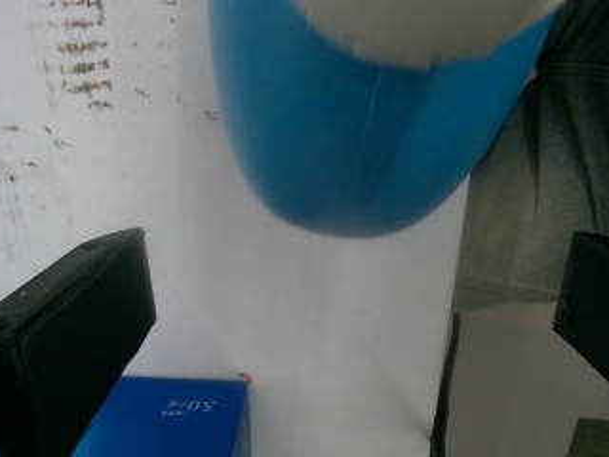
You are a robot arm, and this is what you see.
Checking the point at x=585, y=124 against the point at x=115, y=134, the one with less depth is the point at x=115, y=134.
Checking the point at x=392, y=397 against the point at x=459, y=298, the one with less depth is the point at x=392, y=397.
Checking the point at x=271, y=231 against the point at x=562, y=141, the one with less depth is the point at x=271, y=231.
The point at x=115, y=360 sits 8 cm from the camera.
